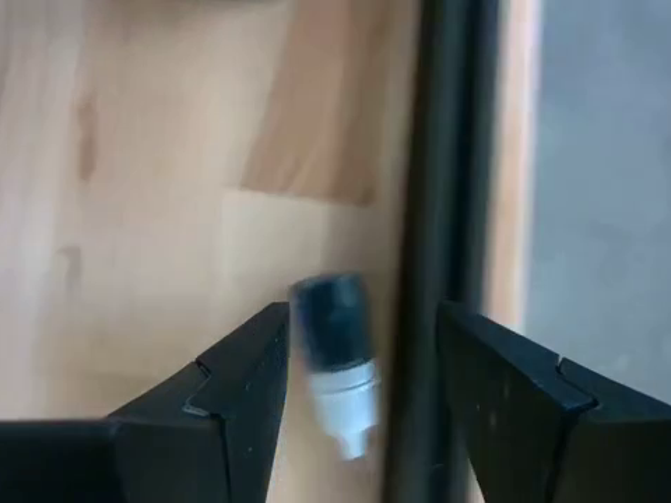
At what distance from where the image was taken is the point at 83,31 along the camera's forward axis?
127mm

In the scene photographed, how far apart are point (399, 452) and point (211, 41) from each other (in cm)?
13.0

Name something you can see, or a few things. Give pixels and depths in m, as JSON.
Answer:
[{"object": "white cap", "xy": [345, 401], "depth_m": 0.120}]

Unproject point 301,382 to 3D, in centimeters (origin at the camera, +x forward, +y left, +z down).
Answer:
(13.1, 1.0, 3.8)

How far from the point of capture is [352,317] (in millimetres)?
121

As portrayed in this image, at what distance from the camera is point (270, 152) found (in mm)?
135

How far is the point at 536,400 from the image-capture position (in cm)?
7.0

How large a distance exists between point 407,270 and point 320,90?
0.061 meters

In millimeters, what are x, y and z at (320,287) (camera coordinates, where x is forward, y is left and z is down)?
(121, 4, 9)

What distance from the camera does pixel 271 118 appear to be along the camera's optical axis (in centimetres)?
13.5

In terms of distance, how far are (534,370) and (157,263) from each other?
0.099m

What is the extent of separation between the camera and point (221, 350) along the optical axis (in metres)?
0.080

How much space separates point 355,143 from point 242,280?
5.4cm

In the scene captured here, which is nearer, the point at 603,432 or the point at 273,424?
the point at 603,432

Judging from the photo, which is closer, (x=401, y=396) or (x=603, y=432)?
(x=603, y=432)

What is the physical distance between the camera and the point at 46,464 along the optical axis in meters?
0.036

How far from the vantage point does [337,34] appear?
0.141m

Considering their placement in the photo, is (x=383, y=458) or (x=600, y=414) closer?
(x=600, y=414)
